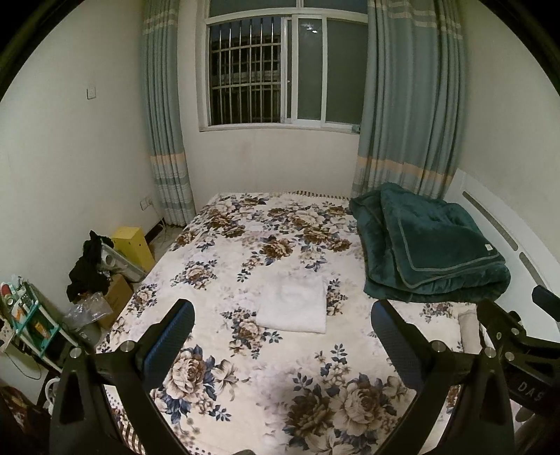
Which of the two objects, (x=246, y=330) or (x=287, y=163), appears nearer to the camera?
(x=246, y=330)

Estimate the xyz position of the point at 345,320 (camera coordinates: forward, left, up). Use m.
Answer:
(0.721, -0.238, -0.316)

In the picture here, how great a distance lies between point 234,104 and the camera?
1587mm

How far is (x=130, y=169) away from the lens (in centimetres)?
144.4

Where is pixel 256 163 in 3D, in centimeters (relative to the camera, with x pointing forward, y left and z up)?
(165.8, 20.4, 59.0)

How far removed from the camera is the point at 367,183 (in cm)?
149.1

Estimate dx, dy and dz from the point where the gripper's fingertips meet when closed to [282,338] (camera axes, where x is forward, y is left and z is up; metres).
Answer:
(0.531, -0.003, -0.315)

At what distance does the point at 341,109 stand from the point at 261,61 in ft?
2.562

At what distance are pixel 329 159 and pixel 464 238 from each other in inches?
44.31

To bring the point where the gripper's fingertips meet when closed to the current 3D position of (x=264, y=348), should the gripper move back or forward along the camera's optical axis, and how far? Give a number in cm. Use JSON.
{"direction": "forward", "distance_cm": 50.0}

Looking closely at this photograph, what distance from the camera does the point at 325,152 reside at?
4.960 ft

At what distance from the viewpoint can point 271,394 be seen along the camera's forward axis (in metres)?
0.494

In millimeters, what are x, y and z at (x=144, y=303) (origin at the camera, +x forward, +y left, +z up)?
(755, 596, -297)

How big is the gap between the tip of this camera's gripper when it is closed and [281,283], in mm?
740

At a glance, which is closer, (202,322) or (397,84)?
(202,322)

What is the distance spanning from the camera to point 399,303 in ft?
2.506

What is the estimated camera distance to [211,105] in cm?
155.2

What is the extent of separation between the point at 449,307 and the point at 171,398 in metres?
1.148

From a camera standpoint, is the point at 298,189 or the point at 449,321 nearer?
the point at 449,321

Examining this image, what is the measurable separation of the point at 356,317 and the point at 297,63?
5.592 feet

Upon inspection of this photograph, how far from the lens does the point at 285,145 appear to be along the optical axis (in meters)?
1.539

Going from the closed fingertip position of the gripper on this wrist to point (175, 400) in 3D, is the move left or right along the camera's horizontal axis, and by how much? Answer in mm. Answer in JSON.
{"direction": "left", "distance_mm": 319}

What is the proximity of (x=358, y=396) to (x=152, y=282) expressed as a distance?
0.971 metres

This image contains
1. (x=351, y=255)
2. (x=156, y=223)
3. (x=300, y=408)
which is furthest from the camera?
(x=156, y=223)

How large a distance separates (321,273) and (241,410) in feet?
2.118

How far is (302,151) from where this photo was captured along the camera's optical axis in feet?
5.060

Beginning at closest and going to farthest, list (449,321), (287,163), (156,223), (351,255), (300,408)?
(300,408), (449,321), (351,255), (287,163), (156,223)
